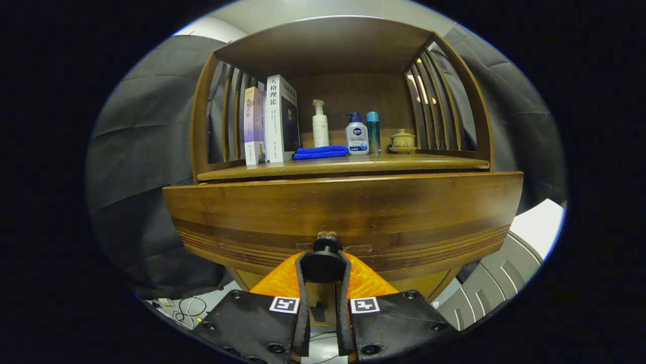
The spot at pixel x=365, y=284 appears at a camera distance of 0.088 m.
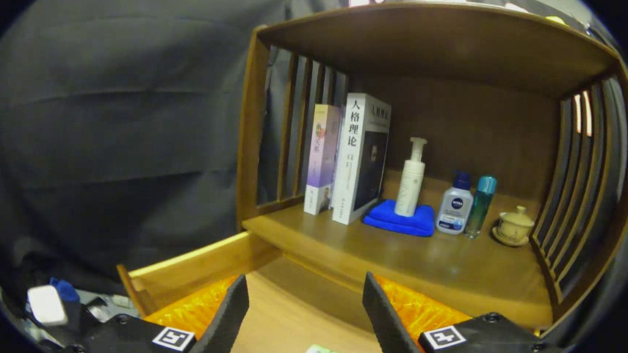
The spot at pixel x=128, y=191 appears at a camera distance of 0.706 m.
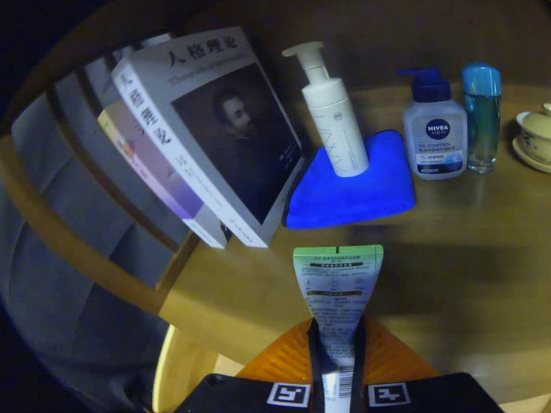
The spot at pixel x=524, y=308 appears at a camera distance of 0.086 m.
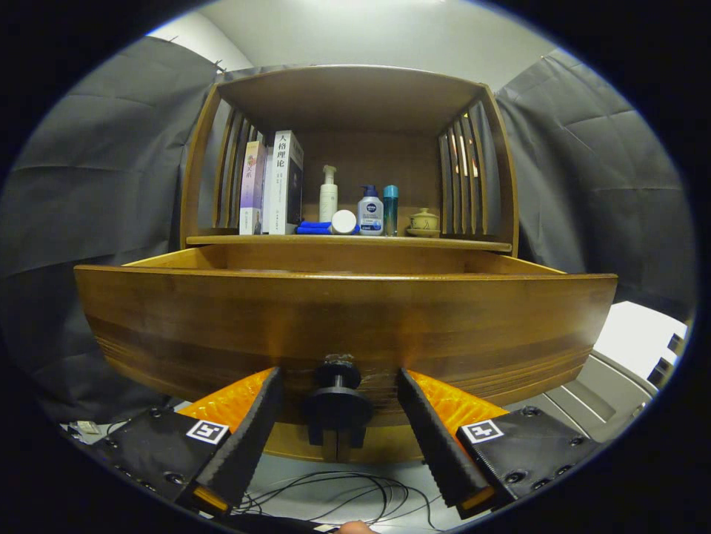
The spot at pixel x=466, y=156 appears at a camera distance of 0.462 m.
